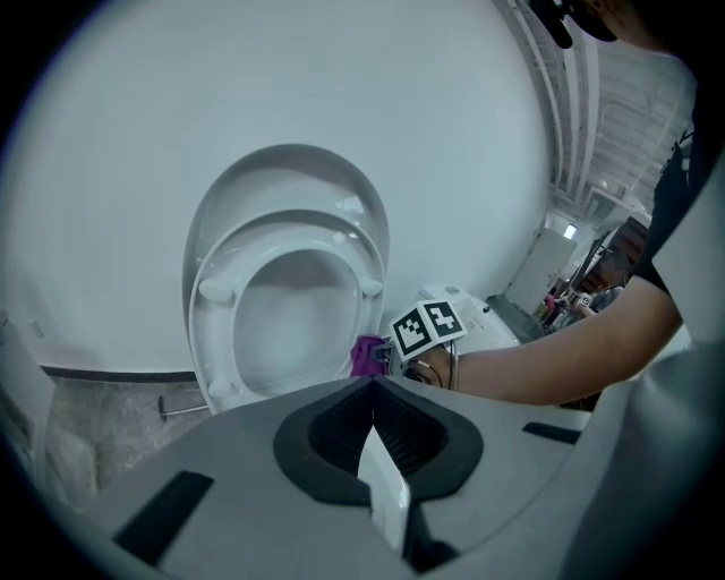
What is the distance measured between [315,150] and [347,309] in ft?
1.119

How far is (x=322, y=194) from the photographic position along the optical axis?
25.9 cm

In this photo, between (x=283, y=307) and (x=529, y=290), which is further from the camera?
(x=529, y=290)

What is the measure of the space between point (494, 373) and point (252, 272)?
1.149 feet

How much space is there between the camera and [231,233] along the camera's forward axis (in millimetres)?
164

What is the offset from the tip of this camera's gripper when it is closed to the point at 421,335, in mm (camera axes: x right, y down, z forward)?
(61, 11, 116)

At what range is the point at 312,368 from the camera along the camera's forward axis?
0.460 meters

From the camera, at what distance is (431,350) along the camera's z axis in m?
0.232

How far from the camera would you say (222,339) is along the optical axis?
203 mm

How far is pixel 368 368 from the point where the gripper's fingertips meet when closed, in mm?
247

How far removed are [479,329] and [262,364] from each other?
162.8 cm

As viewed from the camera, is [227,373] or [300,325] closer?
[227,373]

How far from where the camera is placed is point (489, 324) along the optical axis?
1319 millimetres

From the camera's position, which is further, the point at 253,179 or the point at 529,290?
the point at 529,290

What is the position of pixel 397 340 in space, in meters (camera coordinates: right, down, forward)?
(0.040, 0.080, 0.257)

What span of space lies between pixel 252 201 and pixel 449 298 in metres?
0.725

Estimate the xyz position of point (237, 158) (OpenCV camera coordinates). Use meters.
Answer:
(-0.164, -0.161, 0.148)

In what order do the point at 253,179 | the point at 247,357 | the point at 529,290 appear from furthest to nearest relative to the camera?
1. the point at 529,290
2. the point at 247,357
3. the point at 253,179

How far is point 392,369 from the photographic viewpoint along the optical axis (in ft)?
0.884

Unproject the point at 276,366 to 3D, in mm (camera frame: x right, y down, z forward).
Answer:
(-236, 196, 379)

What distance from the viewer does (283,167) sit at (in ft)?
0.667

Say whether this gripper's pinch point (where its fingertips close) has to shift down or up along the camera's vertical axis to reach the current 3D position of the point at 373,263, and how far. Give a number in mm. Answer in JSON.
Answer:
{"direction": "up", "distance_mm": 105}

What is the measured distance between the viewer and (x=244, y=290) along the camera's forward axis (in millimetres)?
195

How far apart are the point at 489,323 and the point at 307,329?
1528 mm

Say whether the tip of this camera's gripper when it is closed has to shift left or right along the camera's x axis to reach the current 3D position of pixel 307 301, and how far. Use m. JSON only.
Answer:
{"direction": "left", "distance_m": 0.141}

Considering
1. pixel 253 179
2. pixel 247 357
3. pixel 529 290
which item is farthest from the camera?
pixel 529 290

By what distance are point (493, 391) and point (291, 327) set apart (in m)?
0.386
